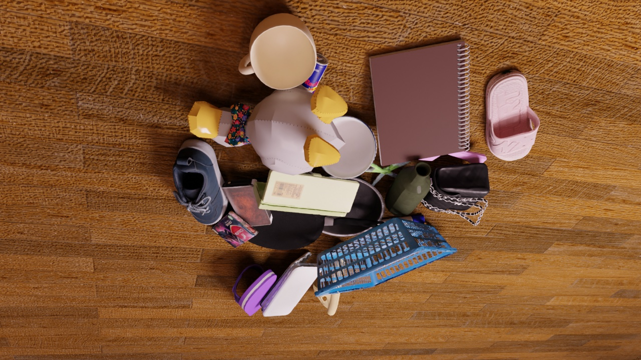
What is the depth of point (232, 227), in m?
1.005
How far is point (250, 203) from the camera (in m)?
0.936
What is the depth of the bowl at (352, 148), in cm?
88.1
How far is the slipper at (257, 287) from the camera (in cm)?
121.6
